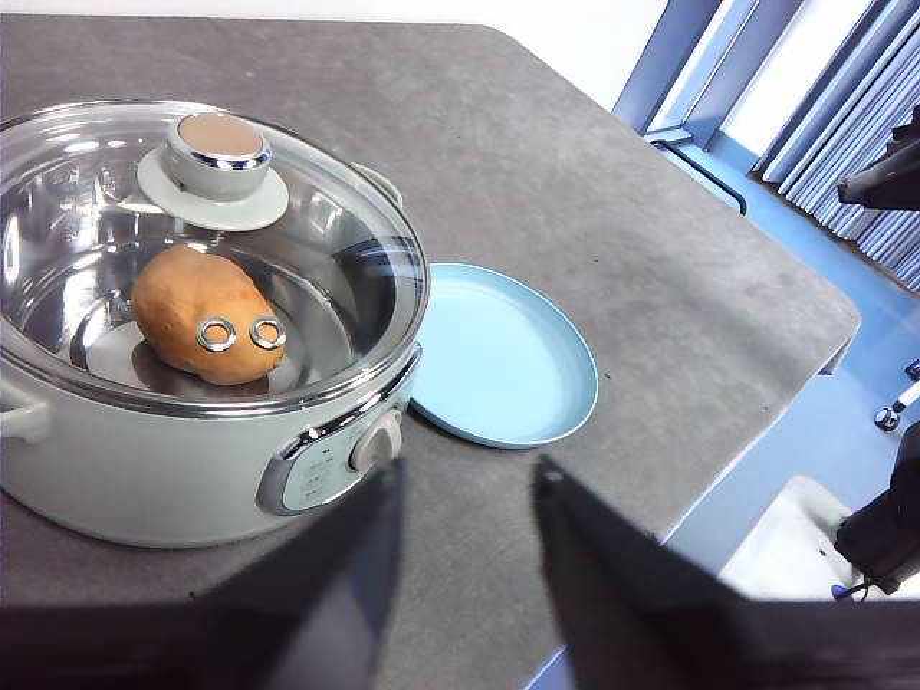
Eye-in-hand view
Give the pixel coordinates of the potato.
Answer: x=203, y=315
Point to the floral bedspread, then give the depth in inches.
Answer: no floral bedspread visible
